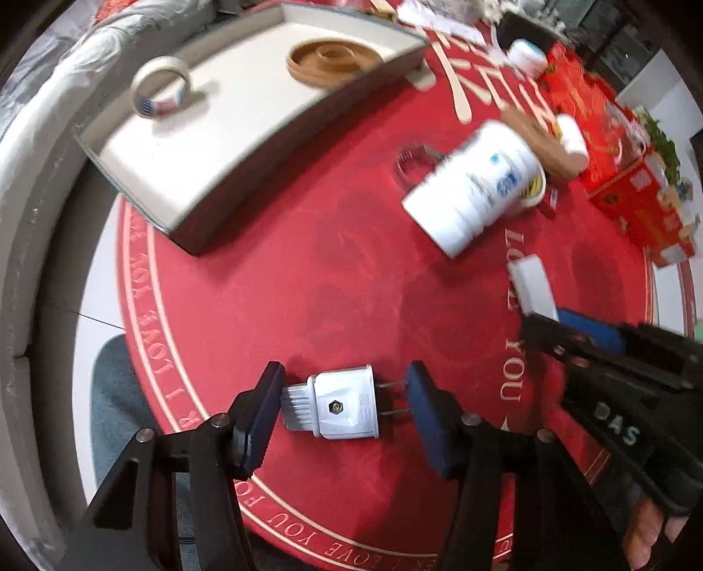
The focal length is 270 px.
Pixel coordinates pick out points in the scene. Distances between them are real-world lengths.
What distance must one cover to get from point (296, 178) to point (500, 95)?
256 millimetres

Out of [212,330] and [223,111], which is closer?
[212,330]

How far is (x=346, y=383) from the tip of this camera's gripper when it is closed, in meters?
0.03

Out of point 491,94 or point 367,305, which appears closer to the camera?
point 367,305

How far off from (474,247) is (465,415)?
113 mm

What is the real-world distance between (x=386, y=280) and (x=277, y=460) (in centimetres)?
11.3

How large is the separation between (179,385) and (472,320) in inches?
6.63

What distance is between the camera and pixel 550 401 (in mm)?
138

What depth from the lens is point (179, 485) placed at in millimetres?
104

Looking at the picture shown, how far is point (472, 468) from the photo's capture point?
5.2 centimetres

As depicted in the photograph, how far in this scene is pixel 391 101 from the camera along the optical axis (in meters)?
0.17

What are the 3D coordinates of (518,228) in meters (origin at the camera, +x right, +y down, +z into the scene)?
(0.123, -0.051, 0.159)

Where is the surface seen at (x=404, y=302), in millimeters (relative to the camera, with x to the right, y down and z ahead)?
(32, 1, 141)

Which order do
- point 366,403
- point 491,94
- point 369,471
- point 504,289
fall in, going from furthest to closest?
point 491,94, point 504,289, point 369,471, point 366,403

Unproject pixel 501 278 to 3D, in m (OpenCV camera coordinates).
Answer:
(0.099, -0.014, 0.150)

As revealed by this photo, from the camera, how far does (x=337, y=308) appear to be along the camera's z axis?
13.7 centimetres

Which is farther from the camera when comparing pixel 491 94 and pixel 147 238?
pixel 491 94

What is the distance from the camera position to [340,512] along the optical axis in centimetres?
11.6

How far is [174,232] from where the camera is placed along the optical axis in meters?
0.10

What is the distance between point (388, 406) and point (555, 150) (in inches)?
8.66

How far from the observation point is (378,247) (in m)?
0.15

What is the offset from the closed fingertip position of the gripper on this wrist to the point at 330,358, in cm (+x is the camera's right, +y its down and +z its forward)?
(-0.7, -0.6, 0.2)

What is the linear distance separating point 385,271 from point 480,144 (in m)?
0.08

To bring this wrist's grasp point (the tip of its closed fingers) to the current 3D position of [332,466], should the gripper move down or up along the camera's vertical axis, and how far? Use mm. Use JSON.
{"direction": "down", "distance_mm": 52}

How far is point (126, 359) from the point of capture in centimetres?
12.6

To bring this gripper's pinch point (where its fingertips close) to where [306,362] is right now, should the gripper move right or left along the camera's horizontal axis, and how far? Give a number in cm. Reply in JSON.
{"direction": "left", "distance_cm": 1.9}

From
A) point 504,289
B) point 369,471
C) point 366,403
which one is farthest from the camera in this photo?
point 504,289
